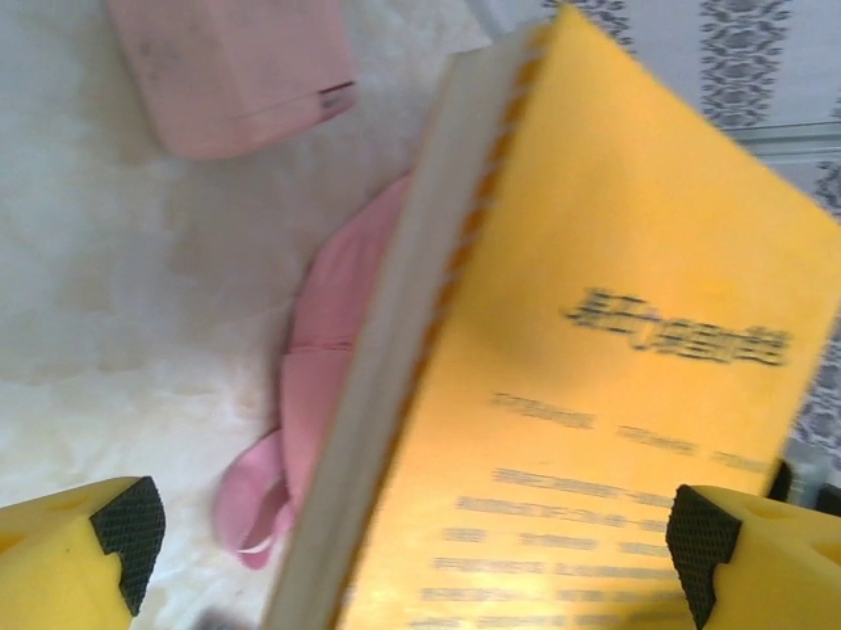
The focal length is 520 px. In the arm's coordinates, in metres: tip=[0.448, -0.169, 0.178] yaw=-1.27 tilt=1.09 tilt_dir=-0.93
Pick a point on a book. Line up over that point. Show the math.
Book: at (602, 309)
Spot straight below the gripper: (382, 498)
Offset right in the image ~ 0.042 m
Offset up in the image ~ 0.033 m
Image right, in the arm's axes = (cos(yaw), sin(yaw)) = (cos(-1.27), sin(-1.27)) = (0.296, -0.955)
Image up, in the arm's axes = (-sin(yaw), cos(yaw)) = (0.955, 0.296)
Move = offset right * image right + offset up * image up = 0.042 * (0.296, -0.955) + 0.033 * (0.955, 0.296) = (0.044, -0.030) m
Goal = tip + move = (0.448, -0.169) + (0.044, -0.030) = (0.492, -0.199) m
Distance to move = sqrt(0.044**2 + (-0.030)**2) = 0.053 m
Already lined up (within 0.02 m)? 0.053 >= 0.02, so no
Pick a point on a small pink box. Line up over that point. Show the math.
Small pink box: at (238, 75)
Spot straight below the gripper: (382, 498)
Offset right in the image ~ 0.059 m, ignoring height (the point only appears left of the landing spot because of the viewpoint)
Offset up in the image ~ 0.105 m
Image right, in the arm's axes = (cos(yaw), sin(yaw)) = (cos(-1.27), sin(-1.27)) = (0.296, -0.955)
Image up, in the arm's axes = (-sin(yaw), cos(yaw)) = (0.955, 0.296)
Move = offset right * image right + offset up * image up = 0.059 * (0.296, -0.955) + 0.105 * (0.955, 0.296) = (0.118, -0.025) m
Goal = tip + move = (0.448, -0.169) + (0.118, -0.025) = (0.566, -0.194) m
Distance to move = sqrt(0.118**2 + (-0.025)**2) = 0.121 m
Already lined up (within 0.02 m)? 0.121 >= 0.02, so no
